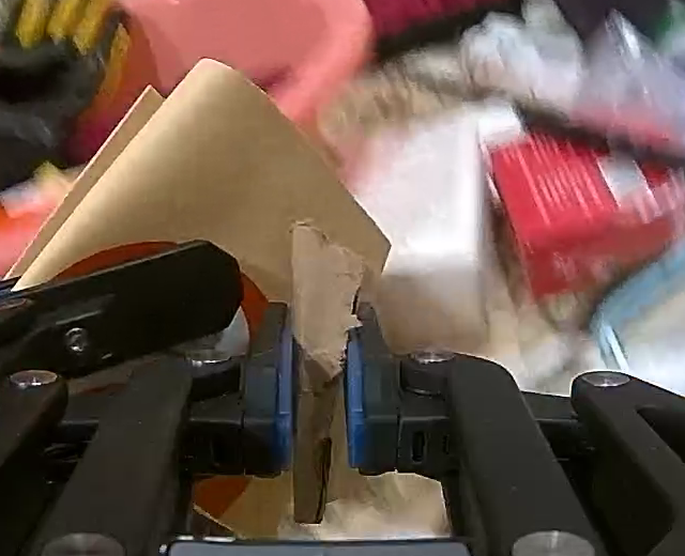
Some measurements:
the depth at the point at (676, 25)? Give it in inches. 16.7 inches
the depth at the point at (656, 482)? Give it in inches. 2.7 inches
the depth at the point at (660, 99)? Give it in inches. 13.0 inches
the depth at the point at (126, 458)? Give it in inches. 2.9 inches
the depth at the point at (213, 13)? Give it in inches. 20.2 inches
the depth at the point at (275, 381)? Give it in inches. 4.0 inches
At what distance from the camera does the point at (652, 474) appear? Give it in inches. 2.8 inches
